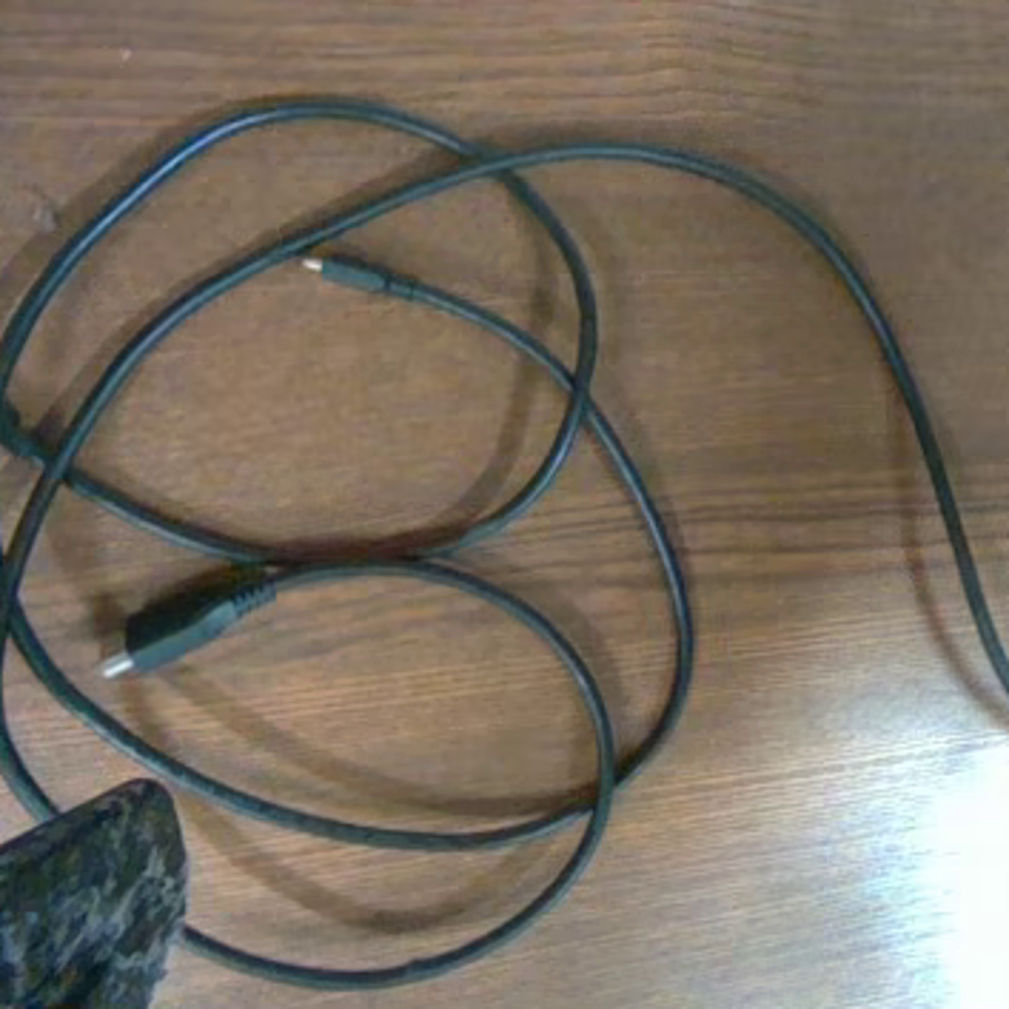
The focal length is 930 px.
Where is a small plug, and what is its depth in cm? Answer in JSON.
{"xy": [189, 617], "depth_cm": 27.7}
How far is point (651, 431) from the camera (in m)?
0.32
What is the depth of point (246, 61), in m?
0.29
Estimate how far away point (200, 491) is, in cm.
28.7
